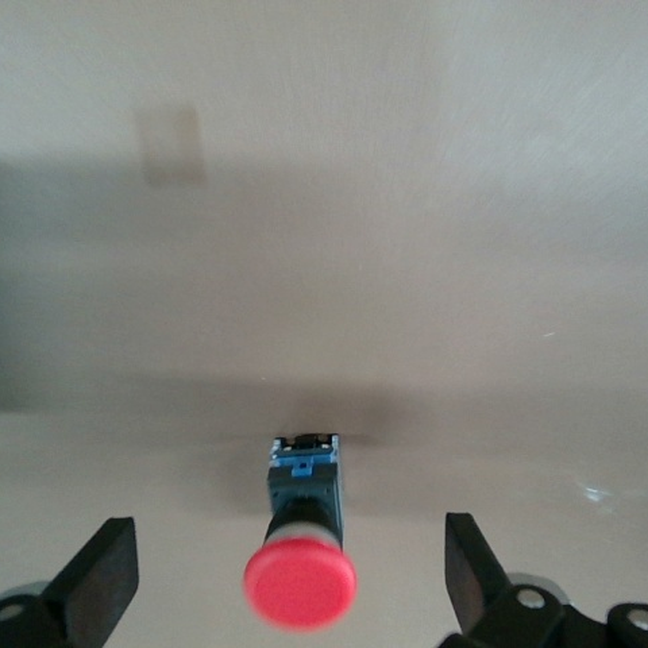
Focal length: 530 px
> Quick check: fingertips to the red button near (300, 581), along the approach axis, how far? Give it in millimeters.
15 mm ahead.
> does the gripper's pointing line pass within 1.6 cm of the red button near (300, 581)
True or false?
false
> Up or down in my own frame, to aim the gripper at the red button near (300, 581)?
Move down.
